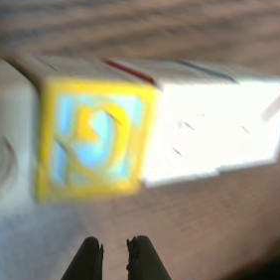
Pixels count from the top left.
For this image, determine the depth of the spot at pixel 261,84. In inches, please.
=> The camera is separated from the spot at pixel 261,84 by 4.1 inches.
Could you estimate how far the spot at pixel 123,111 is from the camera (inches)?
=> The camera depth at the spot at pixel 123,111 is 3.0 inches.
What's the distance to the spot at pixel 7,49 from the camera position (inches)?
=> The camera sees the spot at pixel 7,49 at a depth of 3.3 inches.
So is the spot at pixel 160,184 further from the camera than 8 inches, would you say?
=> no
is the spot at pixel 176,173 more distant from the lens than the spot at pixel 224,175
=> no
